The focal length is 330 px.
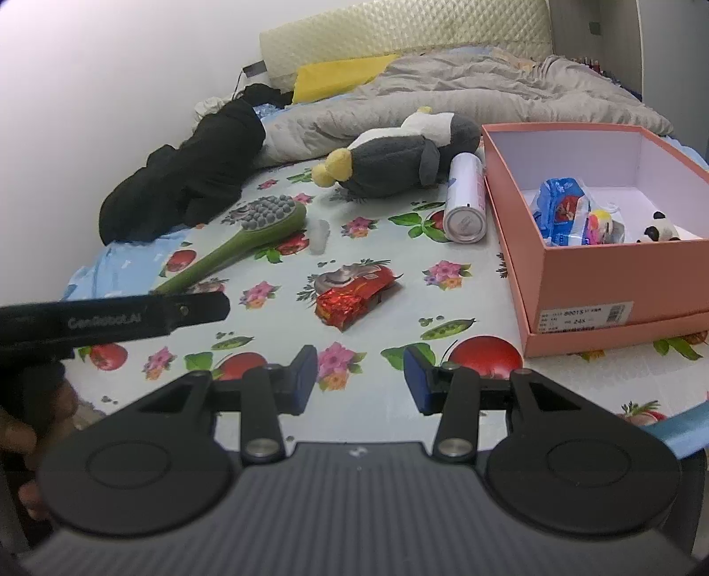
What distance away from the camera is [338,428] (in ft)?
0.87

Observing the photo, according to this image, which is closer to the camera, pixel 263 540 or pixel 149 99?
pixel 263 540

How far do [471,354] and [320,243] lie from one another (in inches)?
11.30

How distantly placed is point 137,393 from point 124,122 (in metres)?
1.61

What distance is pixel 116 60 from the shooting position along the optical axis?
107.6 centimetres

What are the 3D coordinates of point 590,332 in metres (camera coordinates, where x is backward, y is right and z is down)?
(-0.235, 0.203, 0.050)

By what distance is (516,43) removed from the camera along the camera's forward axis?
56.14 inches

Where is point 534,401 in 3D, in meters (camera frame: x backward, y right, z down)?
(-0.075, 0.047, 0.034)

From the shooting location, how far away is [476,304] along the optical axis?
340 mm

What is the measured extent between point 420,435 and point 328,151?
74.7 cm

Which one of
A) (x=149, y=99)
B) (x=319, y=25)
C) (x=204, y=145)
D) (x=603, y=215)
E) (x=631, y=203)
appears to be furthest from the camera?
(x=319, y=25)

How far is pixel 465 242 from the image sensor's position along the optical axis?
0.43 metres

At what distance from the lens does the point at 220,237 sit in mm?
619

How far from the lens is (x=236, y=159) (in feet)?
2.46

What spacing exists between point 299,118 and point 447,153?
51.7cm

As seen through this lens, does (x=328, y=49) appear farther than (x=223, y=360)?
Yes

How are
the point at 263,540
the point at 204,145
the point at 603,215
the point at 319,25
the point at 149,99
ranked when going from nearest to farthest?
the point at 263,540 < the point at 603,215 < the point at 204,145 < the point at 149,99 < the point at 319,25

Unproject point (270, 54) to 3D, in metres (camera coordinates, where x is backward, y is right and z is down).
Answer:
(-1.763, -0.582, -1.461)

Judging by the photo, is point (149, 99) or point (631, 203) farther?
point (149, 99)

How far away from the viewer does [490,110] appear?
25.99 inches

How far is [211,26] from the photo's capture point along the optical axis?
1.64 meters

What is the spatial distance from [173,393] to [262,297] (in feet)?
1.21

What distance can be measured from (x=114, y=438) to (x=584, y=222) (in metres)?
0.42
